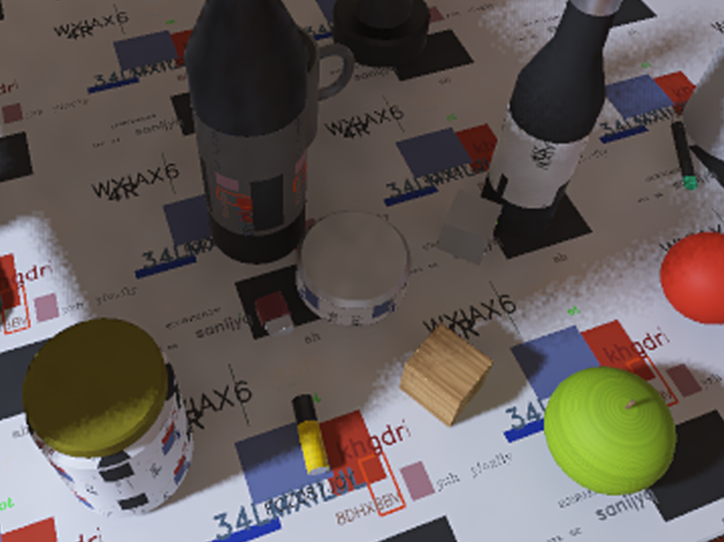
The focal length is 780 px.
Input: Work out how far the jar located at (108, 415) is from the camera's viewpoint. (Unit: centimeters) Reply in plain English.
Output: It's 41.1 centimeters away.
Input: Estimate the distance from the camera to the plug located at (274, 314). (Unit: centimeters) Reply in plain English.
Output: About 56.7 centimeters from the camera.
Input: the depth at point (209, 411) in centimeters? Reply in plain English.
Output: Roughly 54.1 centimeters from the viewpoint.
